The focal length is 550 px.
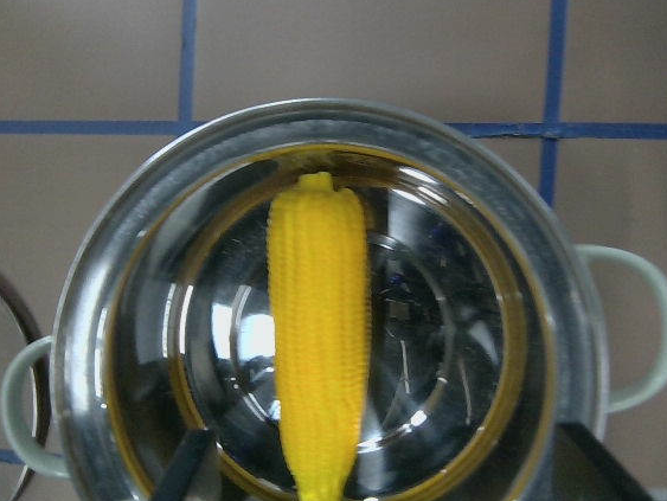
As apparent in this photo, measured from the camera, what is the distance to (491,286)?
28.0cm

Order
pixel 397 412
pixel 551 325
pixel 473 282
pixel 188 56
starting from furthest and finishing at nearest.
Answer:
pixel 188 56, pixel 397 412, pixel 473 282, pixel 551 325

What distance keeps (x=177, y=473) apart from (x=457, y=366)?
0.216 metres

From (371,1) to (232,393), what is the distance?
10.43 inches

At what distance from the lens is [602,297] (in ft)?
1.129

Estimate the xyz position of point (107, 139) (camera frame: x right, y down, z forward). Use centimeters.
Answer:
(-15.7, -7.8, 38.3)

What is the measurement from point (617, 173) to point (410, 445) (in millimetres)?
210

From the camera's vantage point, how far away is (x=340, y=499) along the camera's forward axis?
0.301m

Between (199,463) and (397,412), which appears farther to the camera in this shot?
(397,412)

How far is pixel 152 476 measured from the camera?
0.262 metres

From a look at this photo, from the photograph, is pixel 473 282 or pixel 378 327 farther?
pixel 378 327

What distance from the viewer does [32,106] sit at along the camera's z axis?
39.0 centimetres

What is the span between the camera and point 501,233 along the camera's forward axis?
9.16 inches

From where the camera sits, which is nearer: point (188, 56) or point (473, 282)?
point (473, 282)

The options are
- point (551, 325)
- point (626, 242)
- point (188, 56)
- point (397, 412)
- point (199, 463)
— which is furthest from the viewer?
point (188, 56)

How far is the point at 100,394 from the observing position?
9.94 inches

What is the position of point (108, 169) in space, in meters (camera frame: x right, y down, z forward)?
(-0.157, -0.056, 0.384)

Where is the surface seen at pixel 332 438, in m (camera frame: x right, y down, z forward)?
(-0.001, 0.094, 0.276)

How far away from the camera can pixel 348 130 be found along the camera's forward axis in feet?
0.782

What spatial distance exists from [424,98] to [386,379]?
179mm

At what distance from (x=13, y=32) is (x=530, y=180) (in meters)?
0.373

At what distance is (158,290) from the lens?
0.935ft

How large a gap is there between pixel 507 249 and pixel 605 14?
0.204m
